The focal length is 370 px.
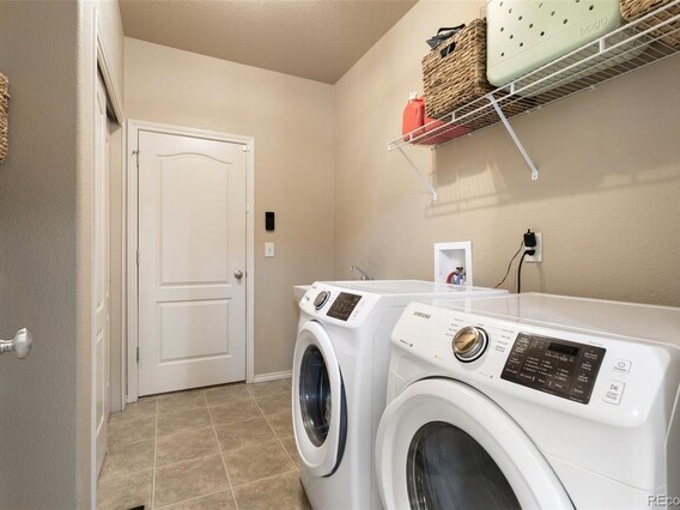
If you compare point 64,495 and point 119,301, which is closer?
point 64,495

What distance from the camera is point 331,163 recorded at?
3256 mm

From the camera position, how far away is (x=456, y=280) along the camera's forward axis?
187 cm

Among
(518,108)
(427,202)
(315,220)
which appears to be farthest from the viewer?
(315,220)

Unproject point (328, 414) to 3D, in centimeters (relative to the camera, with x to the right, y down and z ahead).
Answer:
(-4, 63, 145)

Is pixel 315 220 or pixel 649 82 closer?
pixel 649 82

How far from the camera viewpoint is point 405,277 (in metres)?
2.28

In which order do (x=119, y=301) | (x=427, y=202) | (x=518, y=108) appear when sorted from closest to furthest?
(x=518, y=108) → (x=427, y=202) → (x=119, y=301)

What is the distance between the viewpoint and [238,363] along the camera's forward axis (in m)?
2.95

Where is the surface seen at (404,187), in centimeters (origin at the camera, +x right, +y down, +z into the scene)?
(40, -43, 231)

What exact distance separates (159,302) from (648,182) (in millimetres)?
2827

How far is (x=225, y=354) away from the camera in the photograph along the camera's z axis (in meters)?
2.92

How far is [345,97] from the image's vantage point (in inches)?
121

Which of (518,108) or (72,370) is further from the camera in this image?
(518,108)

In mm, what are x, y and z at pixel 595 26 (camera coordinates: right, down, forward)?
(717, -640, 1029)

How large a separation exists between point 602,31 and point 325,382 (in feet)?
4.84

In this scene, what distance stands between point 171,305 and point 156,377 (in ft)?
1.74

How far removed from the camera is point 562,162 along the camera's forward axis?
1398mm

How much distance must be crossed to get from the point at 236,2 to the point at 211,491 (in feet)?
8.63

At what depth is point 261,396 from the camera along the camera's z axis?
2.71m

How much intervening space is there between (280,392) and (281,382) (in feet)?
0.66

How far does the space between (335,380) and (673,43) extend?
1.40 meters

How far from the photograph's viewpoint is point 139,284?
264cm
